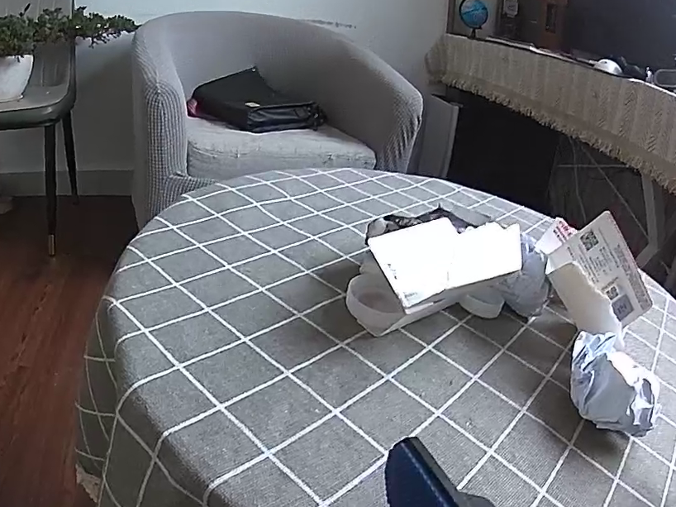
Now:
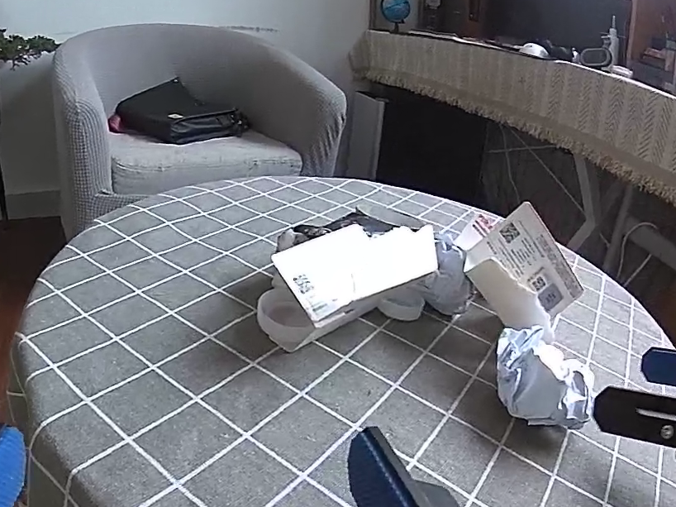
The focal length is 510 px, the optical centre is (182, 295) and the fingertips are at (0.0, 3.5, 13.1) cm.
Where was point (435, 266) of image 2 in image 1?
[519, 266]
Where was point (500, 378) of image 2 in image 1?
[573, 380]
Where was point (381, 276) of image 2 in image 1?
[468, 271]
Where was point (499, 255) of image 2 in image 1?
[579, 261]
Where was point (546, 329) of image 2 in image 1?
[617, 337]
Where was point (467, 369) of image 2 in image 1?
[541, 369]
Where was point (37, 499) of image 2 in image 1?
[118, 462]
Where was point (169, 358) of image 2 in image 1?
[260, 332]
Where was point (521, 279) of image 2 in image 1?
[597, 286]
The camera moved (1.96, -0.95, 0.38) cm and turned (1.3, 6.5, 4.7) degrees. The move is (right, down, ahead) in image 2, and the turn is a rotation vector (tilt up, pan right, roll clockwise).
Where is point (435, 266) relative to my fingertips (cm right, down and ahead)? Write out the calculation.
Match in image 1: (519, 266)
Lens distortion: too large to triangulate
Depth ≈ 25.4 cm
Right of the camera ≈ 13.9 cm
Down from the camera ≈ -1.6 cm
From the fingertips = (right, down, depth) − fingertips = (13.9, -1.6, 25.4) − (0.0, 3.5, 13.1) = (13.9, -5.1, 12.3) cm
Would the fingertips close on that exact spot? no
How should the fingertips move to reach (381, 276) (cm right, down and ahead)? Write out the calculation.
Match in image 1: (468, 271)
Lens distortion: too large to triangulate
Depth ≈ 23.4 cm
Right of the camera ≈ 9.6 cm
Down from the camera ≈ -0.9 cm
From the fingertips = (right, down, depth) − fingertips = (9.6, -0.9, 23.4) − (0.0, 3.5, 13.1) = (9.6, -4.4, 10.3) cm
Would the fingertips close on that exact spot? no
